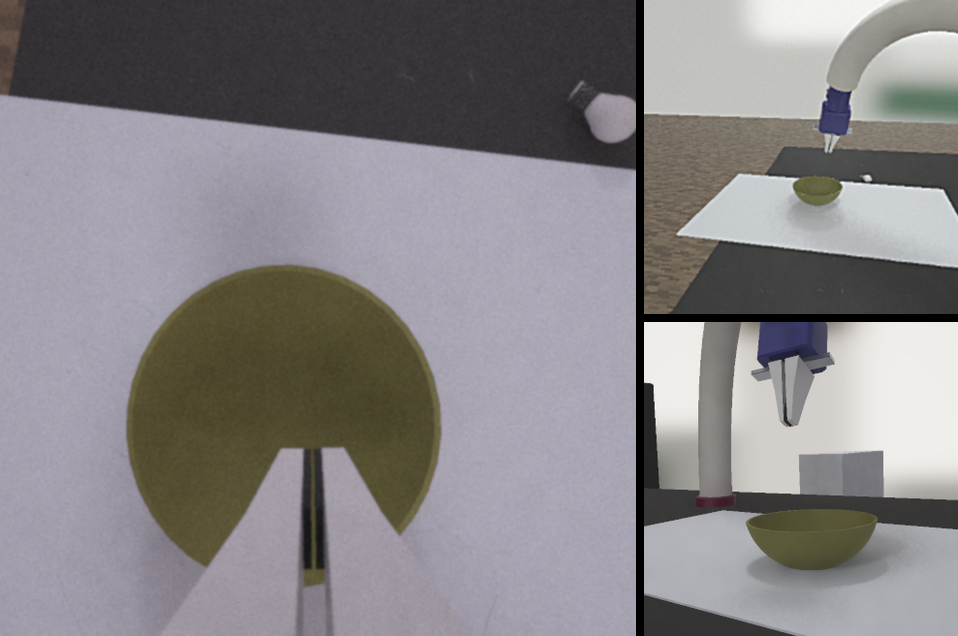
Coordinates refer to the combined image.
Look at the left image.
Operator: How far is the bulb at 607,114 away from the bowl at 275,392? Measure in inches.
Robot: 8.9 inches
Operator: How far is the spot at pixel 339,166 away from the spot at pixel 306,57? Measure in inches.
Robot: 2.8 inches
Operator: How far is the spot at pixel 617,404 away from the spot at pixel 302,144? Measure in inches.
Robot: 8.7 inches
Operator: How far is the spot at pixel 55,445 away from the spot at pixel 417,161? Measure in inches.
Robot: 10.2 inches
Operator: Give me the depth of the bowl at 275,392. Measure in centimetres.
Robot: 28.4 centimetres
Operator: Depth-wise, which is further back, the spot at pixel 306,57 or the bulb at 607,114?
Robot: the spot at pixel 306,57
